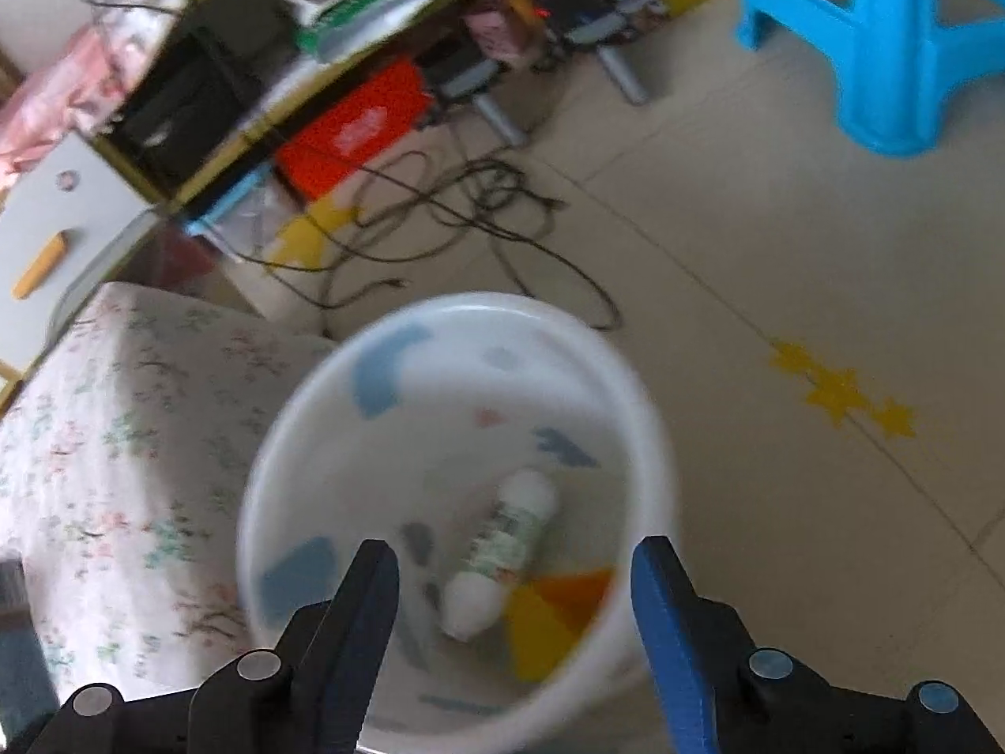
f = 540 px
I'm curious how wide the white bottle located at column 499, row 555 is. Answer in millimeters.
~33 millimeters

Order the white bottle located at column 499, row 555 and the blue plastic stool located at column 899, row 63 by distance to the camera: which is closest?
the white bottle

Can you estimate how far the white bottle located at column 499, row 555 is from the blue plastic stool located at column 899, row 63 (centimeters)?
~59.3 centimeters

